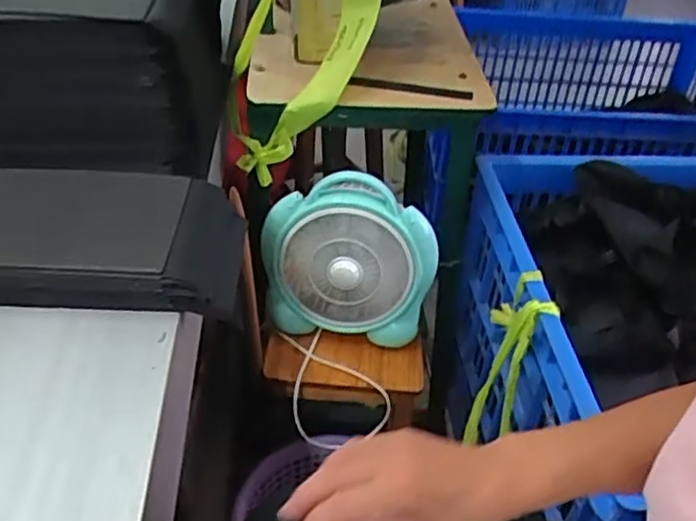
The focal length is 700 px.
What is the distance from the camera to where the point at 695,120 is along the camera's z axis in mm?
1549

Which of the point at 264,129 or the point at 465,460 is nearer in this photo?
the point at 465,460

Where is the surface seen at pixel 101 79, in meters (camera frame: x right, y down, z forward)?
(-0.258, -0.189, 0.733)

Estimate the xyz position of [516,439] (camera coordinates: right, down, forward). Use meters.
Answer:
(0.116, 0.124, 0.484)

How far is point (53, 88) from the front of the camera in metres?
0.725

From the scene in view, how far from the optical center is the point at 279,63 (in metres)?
1.019

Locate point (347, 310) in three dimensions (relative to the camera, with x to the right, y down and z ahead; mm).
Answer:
(-1, 72, 1013)

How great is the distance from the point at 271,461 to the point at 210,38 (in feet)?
2.163

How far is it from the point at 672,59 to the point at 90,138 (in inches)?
71.30

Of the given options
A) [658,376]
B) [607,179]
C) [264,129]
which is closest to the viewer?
[658,376]

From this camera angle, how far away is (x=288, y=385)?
96.1cm

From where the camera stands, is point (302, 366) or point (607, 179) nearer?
point (302, 366)

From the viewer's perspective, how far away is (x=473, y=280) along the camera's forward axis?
115.3 cm

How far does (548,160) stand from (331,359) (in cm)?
47.4

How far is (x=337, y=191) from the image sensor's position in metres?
0.927

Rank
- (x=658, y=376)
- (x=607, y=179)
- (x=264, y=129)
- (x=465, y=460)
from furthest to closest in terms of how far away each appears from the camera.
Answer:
(x=607, y=179) > (x=264, y=129) > (x=658, y=376) > (x=465, y=460)

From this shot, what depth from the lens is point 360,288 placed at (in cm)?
97.1

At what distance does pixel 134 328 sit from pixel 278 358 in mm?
395

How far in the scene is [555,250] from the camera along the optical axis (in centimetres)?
100.6

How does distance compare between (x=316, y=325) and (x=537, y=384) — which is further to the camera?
(x=316, y=325)

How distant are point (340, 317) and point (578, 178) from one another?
1.436 ft

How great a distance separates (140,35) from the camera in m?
0.694

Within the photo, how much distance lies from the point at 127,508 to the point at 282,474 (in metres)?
0.595
